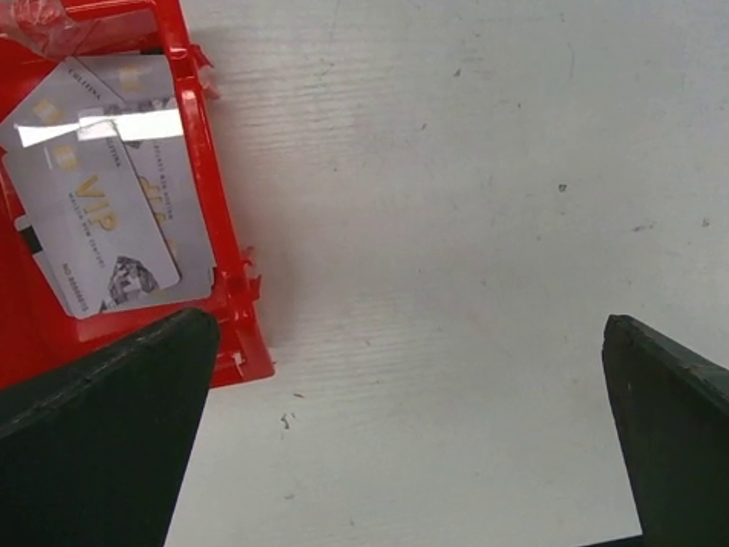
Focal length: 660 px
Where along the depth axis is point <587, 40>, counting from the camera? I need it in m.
0.352 m.

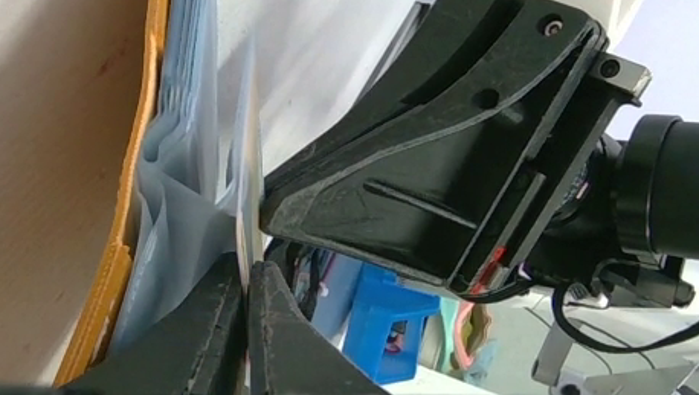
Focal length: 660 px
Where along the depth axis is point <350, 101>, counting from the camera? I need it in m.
0.499 m.

